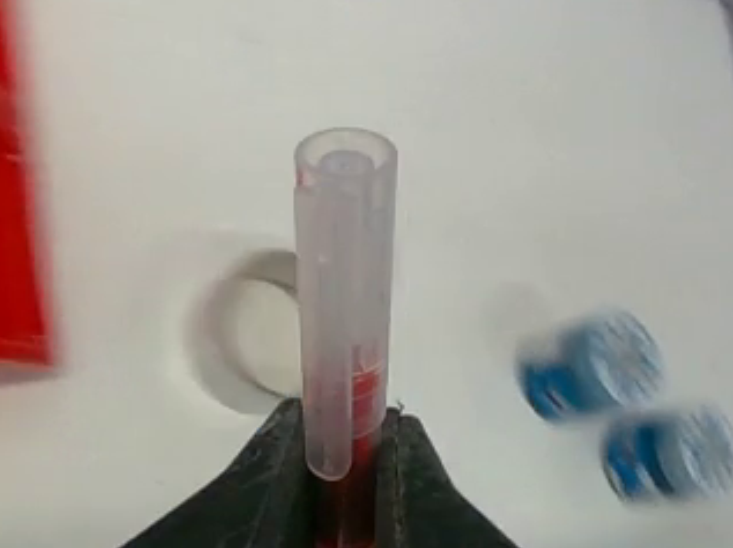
Please tell me whether point column 70, row 8 or point column 391, row 79 is farther from the camera.
point column 391, row 79
What distance is point column 509, row 320 from the camera at (mm)?
638 millimetres
So how far away from us is point column 537, row 70 in this picture (mm)?
723 millimetres
